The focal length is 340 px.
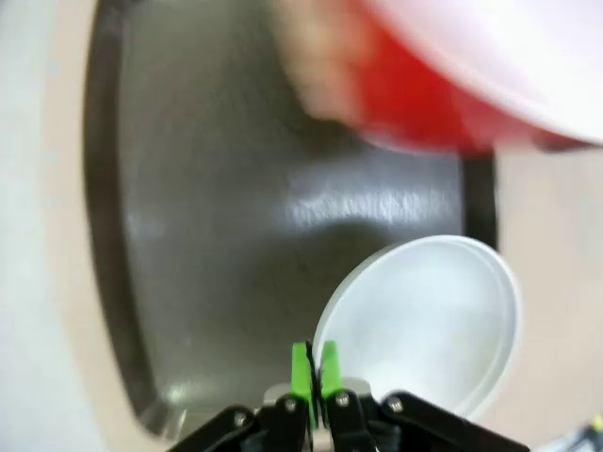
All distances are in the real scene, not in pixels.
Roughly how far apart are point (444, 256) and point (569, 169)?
26.1 cm

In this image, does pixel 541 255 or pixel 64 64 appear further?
pixel 541 255

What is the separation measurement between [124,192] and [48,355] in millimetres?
162

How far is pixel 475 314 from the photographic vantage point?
154 mm

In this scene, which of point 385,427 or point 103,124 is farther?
point 103,124

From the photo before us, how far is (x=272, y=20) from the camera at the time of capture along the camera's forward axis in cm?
21.3

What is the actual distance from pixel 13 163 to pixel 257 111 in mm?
198

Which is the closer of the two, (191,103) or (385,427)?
(385,427)

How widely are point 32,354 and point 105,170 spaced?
0.587 feet

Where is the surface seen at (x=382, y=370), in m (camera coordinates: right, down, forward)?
(0.044, 0.067, 0.155)

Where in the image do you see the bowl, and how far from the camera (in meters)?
(433, 319), 0.153 meters

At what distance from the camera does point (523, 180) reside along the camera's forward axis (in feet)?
0.844

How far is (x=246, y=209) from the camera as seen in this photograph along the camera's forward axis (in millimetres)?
228

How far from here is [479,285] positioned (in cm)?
15.0

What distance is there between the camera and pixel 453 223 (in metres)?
0.250

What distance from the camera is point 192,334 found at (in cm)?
23.7

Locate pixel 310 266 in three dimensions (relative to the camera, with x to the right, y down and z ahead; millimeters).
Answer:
(12, 24, 242)

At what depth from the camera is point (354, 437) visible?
79 mm
